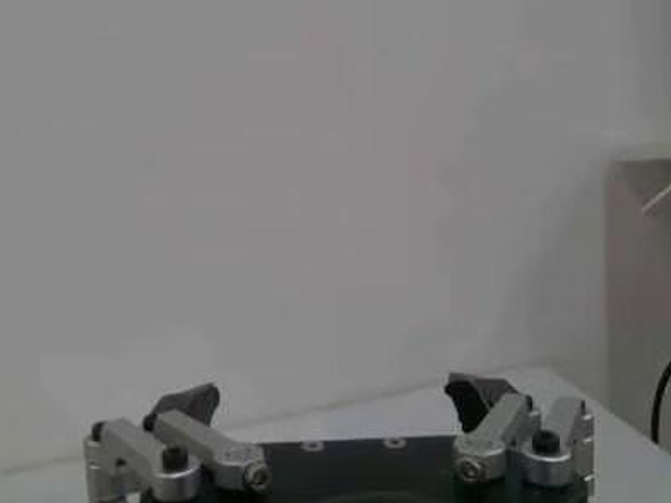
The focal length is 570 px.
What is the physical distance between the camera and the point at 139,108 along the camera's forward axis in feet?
1.814

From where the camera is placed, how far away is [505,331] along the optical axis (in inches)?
25.01

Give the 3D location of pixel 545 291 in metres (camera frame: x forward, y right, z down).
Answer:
(0.634, 0.230, 0.045)

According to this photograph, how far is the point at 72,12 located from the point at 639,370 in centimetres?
70.5

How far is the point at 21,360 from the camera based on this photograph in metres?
0.578

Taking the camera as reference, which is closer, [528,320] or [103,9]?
[103,9]

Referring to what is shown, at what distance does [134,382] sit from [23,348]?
0.399ft

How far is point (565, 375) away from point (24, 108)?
0.641 m

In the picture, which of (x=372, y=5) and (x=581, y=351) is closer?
(x=372, y=5)

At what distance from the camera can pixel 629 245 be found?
627 mm

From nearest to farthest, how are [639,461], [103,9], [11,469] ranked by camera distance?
[639,461] → [103,9] → [11,469]

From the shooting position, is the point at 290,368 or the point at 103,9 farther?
the point at 290,368

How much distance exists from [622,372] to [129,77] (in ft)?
2.030

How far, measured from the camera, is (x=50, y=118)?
54.4 centimetres

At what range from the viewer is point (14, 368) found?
1.896ft

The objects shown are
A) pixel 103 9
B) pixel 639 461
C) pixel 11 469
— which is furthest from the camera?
pixel 11 469

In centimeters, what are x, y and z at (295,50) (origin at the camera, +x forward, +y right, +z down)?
(56.4, -4.1, -20.0)

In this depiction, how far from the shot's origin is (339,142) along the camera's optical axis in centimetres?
58.4

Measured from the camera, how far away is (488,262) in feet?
2.041

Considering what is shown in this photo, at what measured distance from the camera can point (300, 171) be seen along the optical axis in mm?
583

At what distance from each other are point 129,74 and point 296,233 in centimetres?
23.0

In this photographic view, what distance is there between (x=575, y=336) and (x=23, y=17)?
2.179ft

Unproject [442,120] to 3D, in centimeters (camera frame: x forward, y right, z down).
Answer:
(59.4, 11.0, -13.5)
